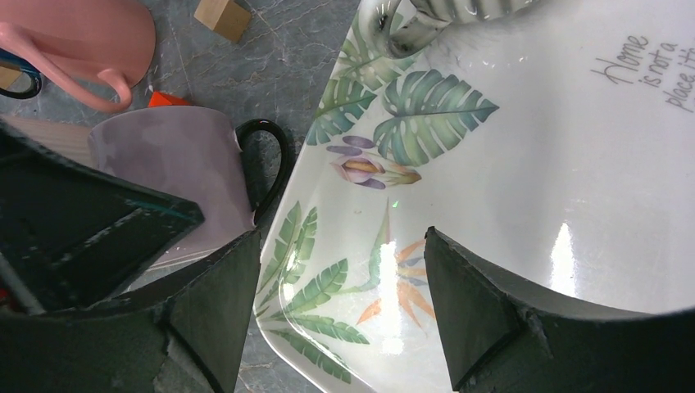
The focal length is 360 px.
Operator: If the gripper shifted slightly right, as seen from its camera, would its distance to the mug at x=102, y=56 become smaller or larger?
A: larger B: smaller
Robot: A
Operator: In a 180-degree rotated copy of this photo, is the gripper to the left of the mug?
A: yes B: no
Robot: A
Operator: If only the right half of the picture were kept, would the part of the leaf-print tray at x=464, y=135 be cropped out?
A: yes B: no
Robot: B
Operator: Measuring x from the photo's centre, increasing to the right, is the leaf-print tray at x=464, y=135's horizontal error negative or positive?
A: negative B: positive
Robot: B
